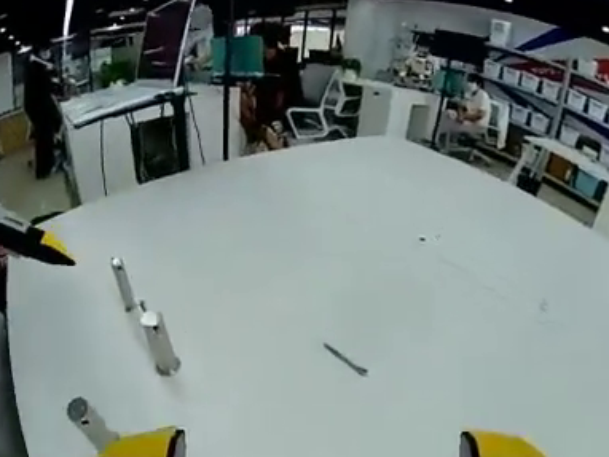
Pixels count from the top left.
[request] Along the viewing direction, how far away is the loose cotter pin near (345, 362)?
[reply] Roughly 11.9 inches.
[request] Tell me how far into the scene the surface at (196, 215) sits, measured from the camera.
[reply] Roughly 21.1 inches.
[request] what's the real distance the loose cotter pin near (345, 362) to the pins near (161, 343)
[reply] Roughly 6.7 inches.
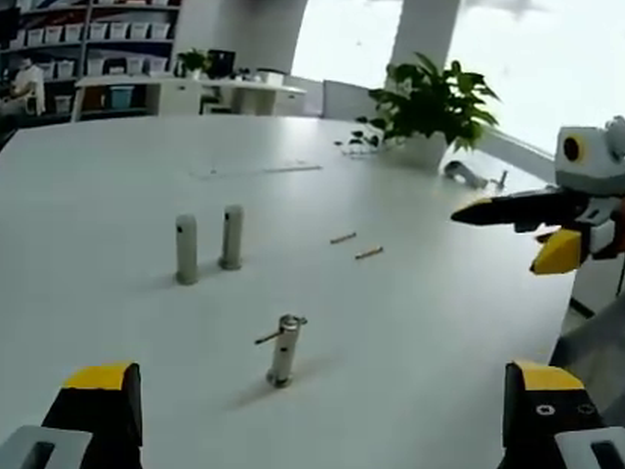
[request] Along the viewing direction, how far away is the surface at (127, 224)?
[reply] Roughly 14.1 inches.
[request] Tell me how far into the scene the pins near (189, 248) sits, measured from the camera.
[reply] Roughly 10.9 inches.
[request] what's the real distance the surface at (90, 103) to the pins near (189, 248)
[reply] Roughly 197.5 inches.
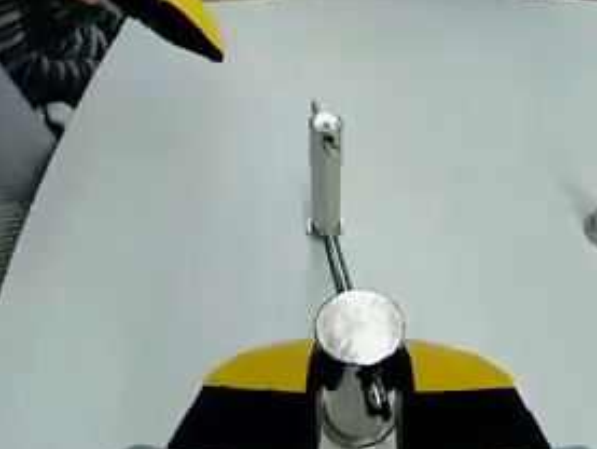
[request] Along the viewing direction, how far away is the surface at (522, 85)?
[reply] Roughly 12.6 inches.
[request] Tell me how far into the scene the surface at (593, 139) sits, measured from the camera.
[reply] Roughly 10.5 inches.
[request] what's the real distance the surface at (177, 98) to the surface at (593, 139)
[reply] Roughly 11.8 inches.
